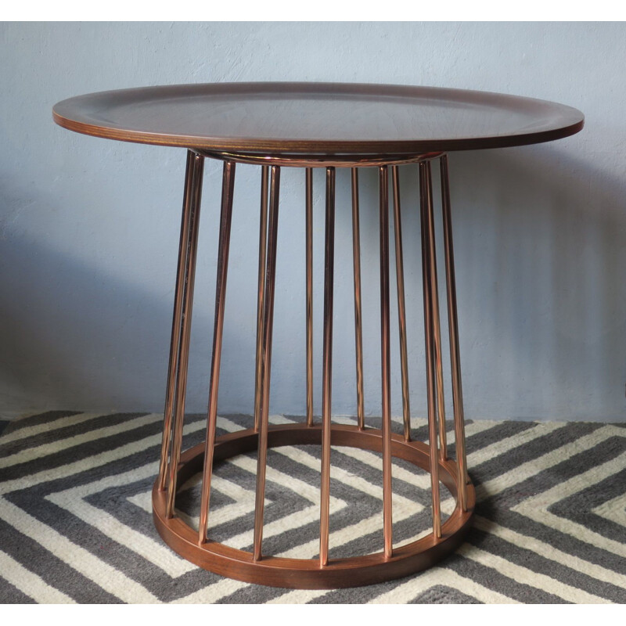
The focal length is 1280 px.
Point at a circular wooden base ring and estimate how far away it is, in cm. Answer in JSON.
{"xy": [312, 567], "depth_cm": 142.2}
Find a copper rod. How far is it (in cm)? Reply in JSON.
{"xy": [325, 377], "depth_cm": 138.8}
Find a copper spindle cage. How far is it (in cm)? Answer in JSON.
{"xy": [325, 429], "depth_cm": 140.2}
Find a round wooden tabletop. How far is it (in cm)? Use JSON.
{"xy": [318, 117], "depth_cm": 140.4}
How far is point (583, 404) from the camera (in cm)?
183.7
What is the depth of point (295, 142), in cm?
123.5
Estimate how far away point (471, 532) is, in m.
1.534
